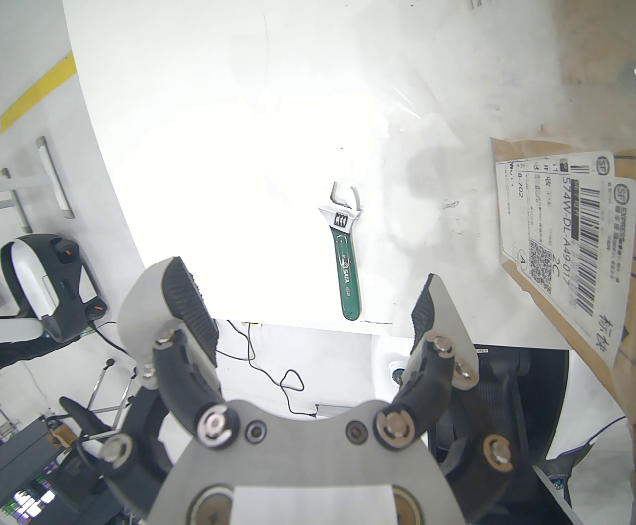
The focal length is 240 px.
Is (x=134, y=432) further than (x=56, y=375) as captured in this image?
No

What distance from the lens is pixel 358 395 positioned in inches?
45.44

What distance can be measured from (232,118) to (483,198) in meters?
0.249

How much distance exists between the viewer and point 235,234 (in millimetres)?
293

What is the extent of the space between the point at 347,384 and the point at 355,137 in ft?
3.865

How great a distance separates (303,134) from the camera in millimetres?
223

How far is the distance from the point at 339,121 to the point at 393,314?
0.673 ft

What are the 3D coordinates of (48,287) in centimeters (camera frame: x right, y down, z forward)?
(-155.9, 13.3, 131.0)

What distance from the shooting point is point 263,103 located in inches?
8.79

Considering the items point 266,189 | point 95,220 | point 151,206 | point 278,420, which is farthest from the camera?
point 95,220

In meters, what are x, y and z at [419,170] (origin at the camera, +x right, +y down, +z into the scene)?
(0.096, -0.083, 0.204)

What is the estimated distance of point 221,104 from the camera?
235 millimetres

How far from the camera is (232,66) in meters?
0.218

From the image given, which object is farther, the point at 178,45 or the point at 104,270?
the point at 104,270

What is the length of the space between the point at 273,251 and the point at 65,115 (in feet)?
5.404

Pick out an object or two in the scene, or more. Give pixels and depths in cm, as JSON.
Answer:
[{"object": "green-handled adjustable wrench", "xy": [343, 263], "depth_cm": 25.5}]

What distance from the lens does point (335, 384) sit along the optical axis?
1.176m

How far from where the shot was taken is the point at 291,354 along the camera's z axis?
119.6cm
